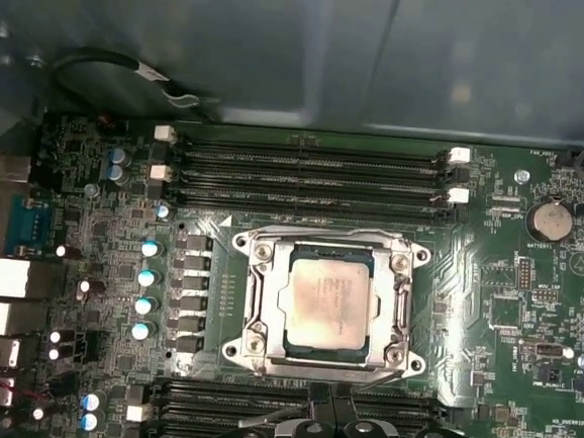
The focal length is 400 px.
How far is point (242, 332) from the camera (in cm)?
20.0
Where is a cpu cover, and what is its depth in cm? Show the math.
Pixel: (264, 294)
Opposite edges: (246, 301), (411, 308)
Size in the image = √((411 - 246)² + (308 - 301)²) = 165 px
Real size ≈ 8.3 cm
Distance from the camera = focal length × real size / size in the image = 400 × 8.3 / 165 = 20.1 cm
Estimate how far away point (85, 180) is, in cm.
21.2
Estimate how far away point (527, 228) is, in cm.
20.9
